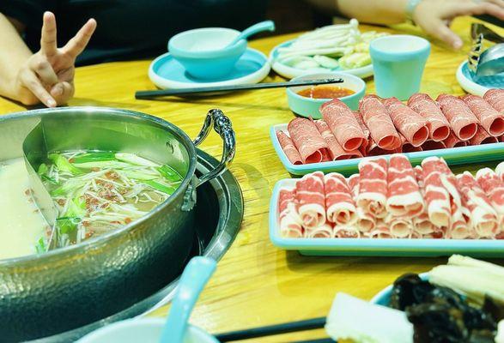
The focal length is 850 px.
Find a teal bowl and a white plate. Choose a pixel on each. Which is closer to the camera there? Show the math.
Teal bowl: pixel (316, 103), depth ≈ 95.2 cm
White plate: pixel (184, 80), depth ≈ 109.2 cm
Depths: 95.2 < 109.2
Closer to the camera: teal bowl
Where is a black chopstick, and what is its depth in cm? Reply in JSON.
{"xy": [229, 87], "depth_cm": 103.4}
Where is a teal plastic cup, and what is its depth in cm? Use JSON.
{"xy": [398, 64], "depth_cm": 96.4}
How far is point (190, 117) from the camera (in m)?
1.00
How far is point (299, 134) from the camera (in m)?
0.88
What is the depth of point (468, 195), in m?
0.74
